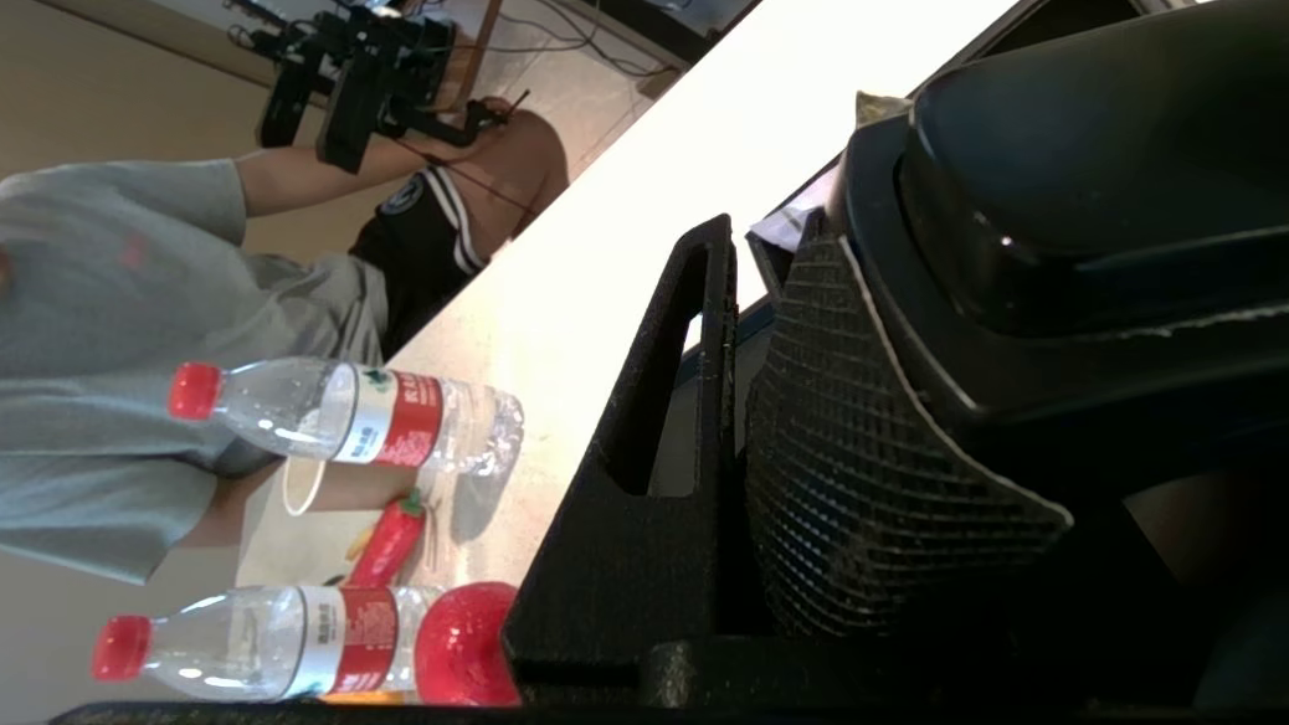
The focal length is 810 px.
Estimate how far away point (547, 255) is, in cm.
62.3
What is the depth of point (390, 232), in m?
1.339
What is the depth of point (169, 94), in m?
2.527
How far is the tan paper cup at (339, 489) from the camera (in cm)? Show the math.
Physical size ≈ 9.9 cm
Opposite edges: (280, 485), (403, 495)
Apparent size = sqrt((403 - 280)^2 + (495 - 485)^2) = 123 px
Distance = focal length * physical size / apparent size = 810 * 9.9 / 123 = 65.2 cm
